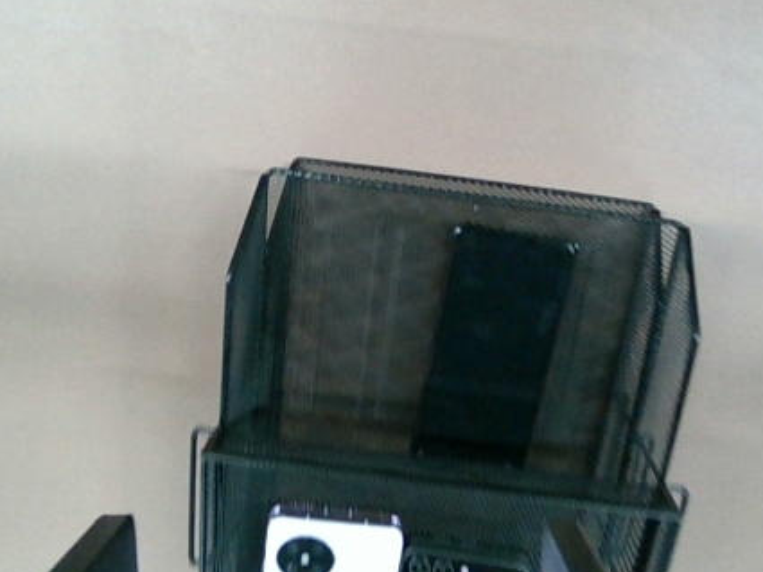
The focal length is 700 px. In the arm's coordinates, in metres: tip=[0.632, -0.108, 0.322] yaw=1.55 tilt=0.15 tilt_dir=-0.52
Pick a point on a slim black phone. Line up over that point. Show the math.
Slim black phone: pixel (496, 339)
Going straight down, the gripper lands at: (403, 260)
Offset right in the picture ≈ 0.064 m
Offset up in the picture ≈ -0.056 m
Picture right, in the arm's axes = (cos(yaw), sin(yaw)) = (cos(1.55), sin(1.55)) = (0.021, 1.000)
Picture up, in the arm's axes = (-sin(yaw), cos(yaw)) = (-1.000, 0.021)
Move = offset right × picture right + offset up × picture up = 0.064 × (0.021, 1.000) + (-0.056) × (-1.000, 0.021) = (0.057, 0.063) m
Goal = tip + move = (0.632, -0.108) + (0.057, 0.063) = (0.689, -0.045) m
Distance to move = √(0.057² + 0.063²) = 0.085 m
Already lined up (within 0.02 m)? 0.085 ≥ 0.02, so no
